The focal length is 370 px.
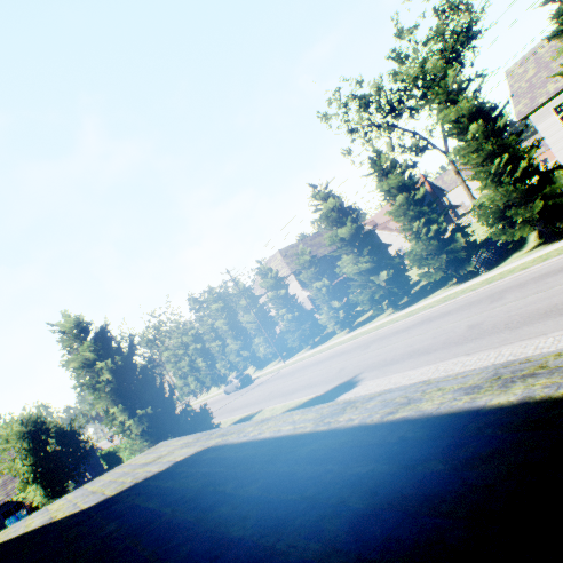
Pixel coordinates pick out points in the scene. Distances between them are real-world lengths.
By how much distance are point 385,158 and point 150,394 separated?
21330 mm

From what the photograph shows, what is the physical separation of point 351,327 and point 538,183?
1807cm

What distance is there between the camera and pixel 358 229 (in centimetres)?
3124

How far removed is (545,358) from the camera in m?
3.08

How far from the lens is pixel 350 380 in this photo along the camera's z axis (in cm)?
1788

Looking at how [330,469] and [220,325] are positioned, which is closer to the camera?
[330,469]

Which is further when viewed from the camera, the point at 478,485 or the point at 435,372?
the point at 435,372

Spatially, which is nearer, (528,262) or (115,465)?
(528,262)

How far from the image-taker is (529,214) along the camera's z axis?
20776mm

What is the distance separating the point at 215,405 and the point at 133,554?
3904cm

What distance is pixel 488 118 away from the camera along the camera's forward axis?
2182 cm

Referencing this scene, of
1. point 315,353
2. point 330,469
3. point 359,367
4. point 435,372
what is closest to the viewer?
point 330,469

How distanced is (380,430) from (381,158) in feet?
84.7

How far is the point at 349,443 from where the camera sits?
2.82 metres

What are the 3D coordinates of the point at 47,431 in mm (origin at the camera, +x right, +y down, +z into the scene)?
(-13462, 8646, 19448)

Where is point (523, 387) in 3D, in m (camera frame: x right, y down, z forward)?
(1.62, 0.72, 2.56)

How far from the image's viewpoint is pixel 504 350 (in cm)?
1146

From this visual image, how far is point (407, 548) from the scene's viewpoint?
1.24 meters

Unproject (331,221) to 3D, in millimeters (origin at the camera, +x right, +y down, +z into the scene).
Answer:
(3890, -4722, 30259)

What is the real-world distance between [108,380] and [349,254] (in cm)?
2095

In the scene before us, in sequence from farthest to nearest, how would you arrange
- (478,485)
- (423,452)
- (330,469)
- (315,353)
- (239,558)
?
1. (315,353)
2. (330,469)
3. (423,452)
4. (239,558)
5. (478,485)

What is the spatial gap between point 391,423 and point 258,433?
9.22 ft

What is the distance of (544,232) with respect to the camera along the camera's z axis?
22.2 metres
